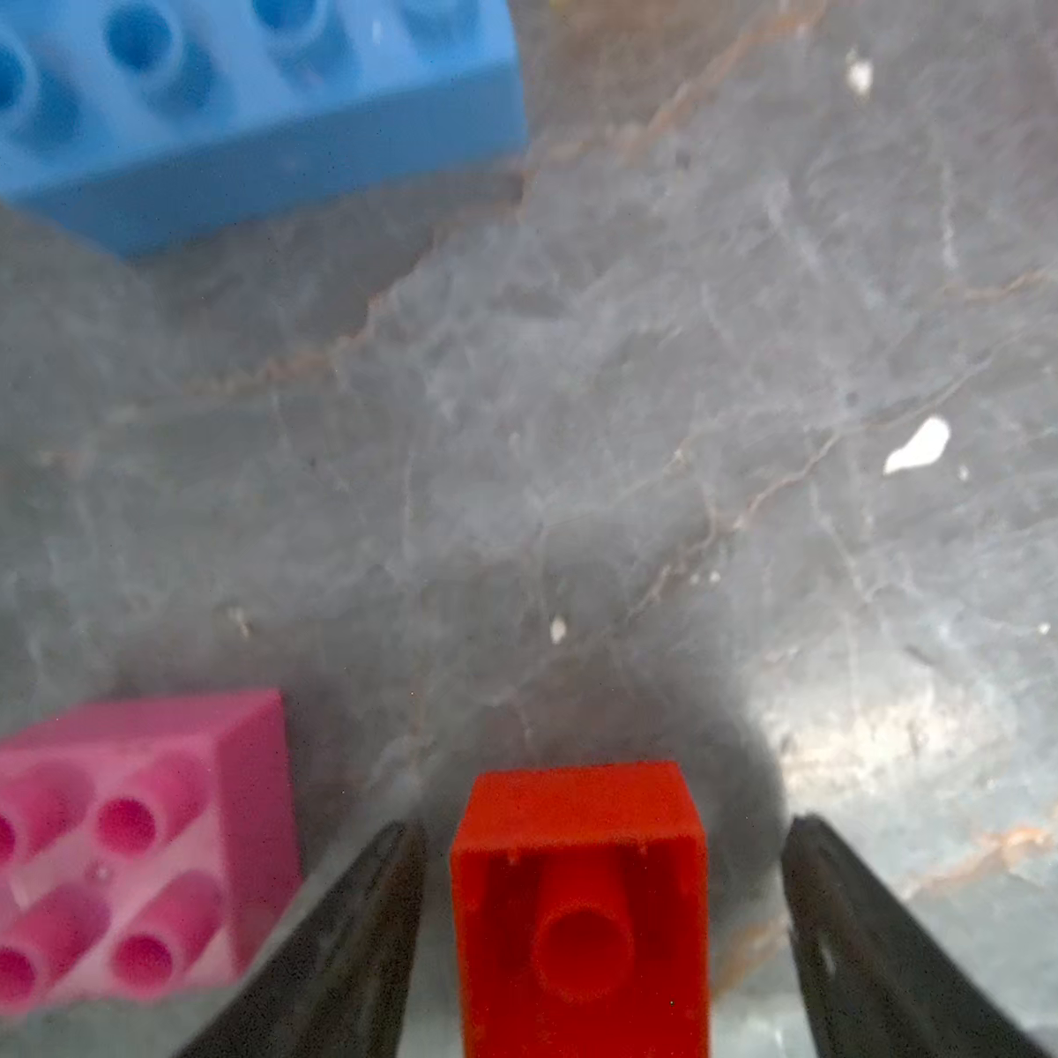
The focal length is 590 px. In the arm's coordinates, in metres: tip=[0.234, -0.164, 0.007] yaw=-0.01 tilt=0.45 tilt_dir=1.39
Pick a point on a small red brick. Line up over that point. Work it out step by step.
Small red brick: pixel (579, 905)
Going straight down, the gripper lands at: (601, 868)
Offset right in the picture ≈ -0.004 m
Offset up in the picture ≈ 0.007 m (as if seen from straight overhead; perspective puts the point's pixel below the landing spot)
Picture right, in the arm's axes = (cos(yaw), sin(yaw)) = (cos(-0.01), sin(-0.01)) = (1.000, -0.010)
Picture up, in the arm's axes = (-sin(yaw), cos(yaw)) = (0.010, 1.000)
Move = offset right × picture right + offset up × picture up = -0.004 × (1.000, -0.010) + 0.007 × (0.010, 1.000) = (-0.004, 0.007) m
New position = tip + move = (0.234, -0.164) + (-0.004, 0.007) = (0.230, -0.157) m
Length of the move = √((-0.004)² + 0.007²) = 0.008 m
Lined up before moving (within 0.02 m)? 0.008 < 0.02, so yes
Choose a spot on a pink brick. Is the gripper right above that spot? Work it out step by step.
Pink brick: pixel (125, 853)
Going straight down, the gripper lands at: (601, 868)
Offset right in the picture ≈ -0.058 m
Offset up in the picture ≈ 0.015 m
Picture right, in the arm's axes = (cos(yaw), sin(yaw)) = (cos(-0.01), sin(-0.01)) = (1.000, -0.010)
Picture up, in the arm's axes = (-sin(yaw), cos(yaw)) = (0.010, 1.000)
Move = offset right × picture right + offset up × picture up = -0.058 × (1.000, -0.010) + 0.015 × (0.010, 1.000) = (-0.058, 0.016) m
New position = tip + move = (0.234, -0.164) + (-0.058, 0.016) = (0.176, -0.148) m
Length of the move = √((-0.058)² + 0.016²) = 0.060 m
Lined up (within 0.02 m)? 0.060 ≥ 0.02, so no
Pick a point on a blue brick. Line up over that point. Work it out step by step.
Blue brick: pixel (237, 119)
Going straight down, the gripper lands at: (601, 868)
Offset right in the picture ≈ -0.044 m
Offset up in the picture ≈ 0.098 m
Picture right, in the arm's axes = (cos(yaw), sin(yaw)) = (cos(-0.01), sin(-0.01)) = (1.000, -0.010)
Picture up, in the arm's axes = (-sin(yaw), cos(yaw)) = (0.010, 1.000)
Move = offset right × picture right + offset up × picture up = -0.044 × (1.000, -0.010) + 0.098 × (0.010, 1.000) = (-0.043, 0.098) m
New position = tip + move = (0.234, -0.164) + (-0.043, 0.098) = (0.191, -0.066) m
Length of the move = √((-0.043)² + 0.098²) = 0.107 m
Lined up before moving (within 0.02 m)? 0.107 ≥ 0.02, so no
